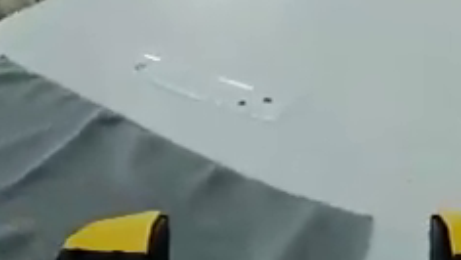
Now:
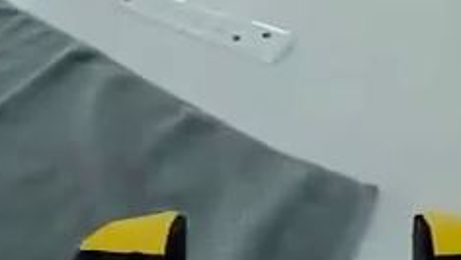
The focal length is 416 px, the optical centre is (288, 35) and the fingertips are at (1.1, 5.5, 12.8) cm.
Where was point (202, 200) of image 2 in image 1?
[236, 236]
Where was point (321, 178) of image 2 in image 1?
[327, 213]
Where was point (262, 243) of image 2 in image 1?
out of view
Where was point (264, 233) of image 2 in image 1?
[288, 258]
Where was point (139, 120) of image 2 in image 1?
[174, 175]
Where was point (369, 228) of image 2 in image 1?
[368, 250]
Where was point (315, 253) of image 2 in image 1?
out of view
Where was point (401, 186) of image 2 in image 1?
[390, 214]
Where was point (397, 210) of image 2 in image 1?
[390, 234]
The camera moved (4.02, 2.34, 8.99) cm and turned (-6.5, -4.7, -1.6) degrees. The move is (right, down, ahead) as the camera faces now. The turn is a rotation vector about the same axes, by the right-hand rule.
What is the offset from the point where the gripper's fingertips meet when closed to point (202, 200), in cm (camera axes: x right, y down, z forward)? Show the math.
Same point in image 1: (236, 236)
Lens distortion: significant, but it mostly cancels in the depth
With the camera's turn undone = (236, 236) rotated by (6.5, 4.7, 1.6) degrees = (267, 178)
Parallax in x = 267 - 202 = 65 px
Pixels from centre = 267 - 288 = -21 px
Depth = (focal length * move right - pixels from centre * move ahead) / parallax = (416 * 4.02 - (-21) * 8.99) / 65 = (1672.32 - (-188.79)) / 65 = 1861.11 / 65 = 28.6 cm
Right of the camera: about -6.4 cm
Down from the camera: about 12.3 cm
Offset = (right, down, depth) - fingertips = (-6.4, 12.3, 28.6) - (1.1, 5.5, 12.8) = (-7.5, 6.8, 15.8) cm
Between the fingers? no
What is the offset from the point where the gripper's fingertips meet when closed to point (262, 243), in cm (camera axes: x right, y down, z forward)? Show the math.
Same point in image 1: out of view, so can't triangulate
Depth by eye: about 25.0 cm
Right of the camera: about -1.7 cm
Down from the camera: about 13.8 cm
Offset = (right, down, depth) - fingertips = (-1.7, 13.8, 25.0) - (1.1, 5.5, 12.8) = (-2.8, 8.3, 12.2) cm
Between the fingers? no
